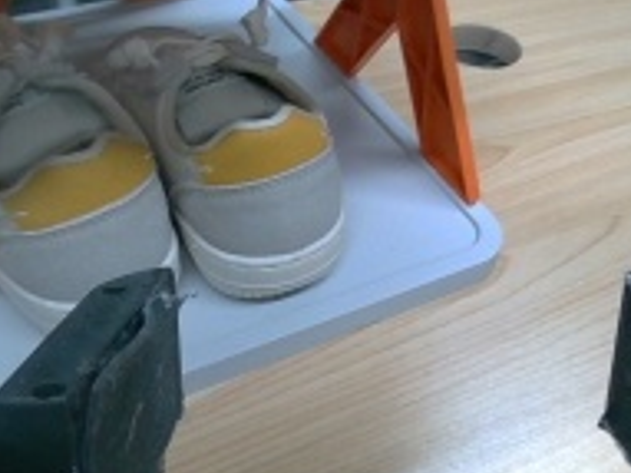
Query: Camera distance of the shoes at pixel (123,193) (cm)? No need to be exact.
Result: 23 cm
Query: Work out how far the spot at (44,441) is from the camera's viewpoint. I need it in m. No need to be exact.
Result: 0.07 m
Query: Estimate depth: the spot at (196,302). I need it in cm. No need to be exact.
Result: 27 cm
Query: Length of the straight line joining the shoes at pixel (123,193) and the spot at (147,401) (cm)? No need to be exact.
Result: 15 cm
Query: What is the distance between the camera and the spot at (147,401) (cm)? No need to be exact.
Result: 8 cm
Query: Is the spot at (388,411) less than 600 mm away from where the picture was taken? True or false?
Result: true
